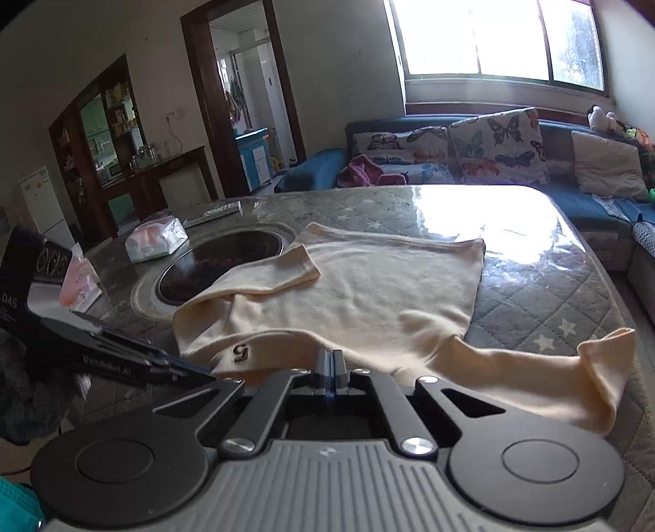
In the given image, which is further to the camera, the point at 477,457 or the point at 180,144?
the point at 180,144

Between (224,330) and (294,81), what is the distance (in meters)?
2.157

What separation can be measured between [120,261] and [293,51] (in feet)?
6.405

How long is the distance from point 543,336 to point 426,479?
0.274 meters

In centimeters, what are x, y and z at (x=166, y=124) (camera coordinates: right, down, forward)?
(-151.5, -150.0, 229.5)

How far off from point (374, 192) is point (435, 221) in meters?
0.208

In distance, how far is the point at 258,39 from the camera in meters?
3.230

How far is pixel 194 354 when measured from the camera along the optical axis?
0.289 metres

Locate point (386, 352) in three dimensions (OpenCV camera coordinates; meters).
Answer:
(0.053, 0.062, 0.268)

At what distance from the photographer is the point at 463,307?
0.296 m

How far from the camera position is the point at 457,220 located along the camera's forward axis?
18.68 inches

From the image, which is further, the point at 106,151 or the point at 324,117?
the point at 106,151

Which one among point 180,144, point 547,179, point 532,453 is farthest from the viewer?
point 180,144

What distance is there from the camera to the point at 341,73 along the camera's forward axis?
1744mm

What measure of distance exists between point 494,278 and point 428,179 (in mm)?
1410

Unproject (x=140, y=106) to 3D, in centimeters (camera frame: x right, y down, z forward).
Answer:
(-185.1, -175.8, 222.1)

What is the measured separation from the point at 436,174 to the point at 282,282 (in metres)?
1.502

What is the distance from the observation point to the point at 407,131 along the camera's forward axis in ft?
5.756

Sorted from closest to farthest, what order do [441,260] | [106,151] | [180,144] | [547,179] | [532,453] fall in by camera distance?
[532,453], [441,260], [547,179], [180,144], [106,151]

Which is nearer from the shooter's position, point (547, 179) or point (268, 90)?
point (547, 179)

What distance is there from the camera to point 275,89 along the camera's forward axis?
382.9cm

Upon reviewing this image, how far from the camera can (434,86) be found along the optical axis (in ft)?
6.828

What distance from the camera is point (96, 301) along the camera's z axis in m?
0.485
